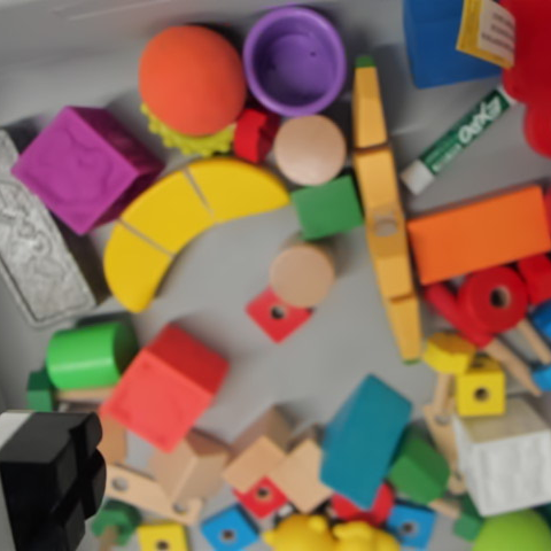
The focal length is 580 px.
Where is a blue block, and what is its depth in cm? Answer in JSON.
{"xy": [365, 431], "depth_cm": 42.0}
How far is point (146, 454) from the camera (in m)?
0.459
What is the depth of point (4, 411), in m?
0.424
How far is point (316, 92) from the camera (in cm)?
36.9
